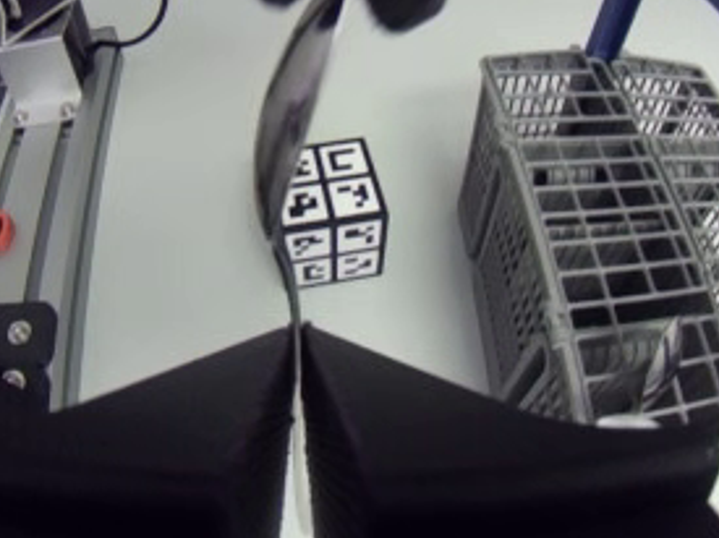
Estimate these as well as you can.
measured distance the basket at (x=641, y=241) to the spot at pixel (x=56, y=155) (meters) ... 0.363
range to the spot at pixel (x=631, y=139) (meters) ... 0.266
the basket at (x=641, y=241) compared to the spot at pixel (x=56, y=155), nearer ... basket at (x=641, y=241)
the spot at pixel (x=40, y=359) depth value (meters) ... 0.275
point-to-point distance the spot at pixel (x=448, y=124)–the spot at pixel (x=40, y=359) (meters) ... 0.327
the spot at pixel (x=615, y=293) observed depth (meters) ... 0.236
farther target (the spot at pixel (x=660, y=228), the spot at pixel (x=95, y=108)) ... spot at pixel (x=95, y=108)
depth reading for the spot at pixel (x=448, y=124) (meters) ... 0.441
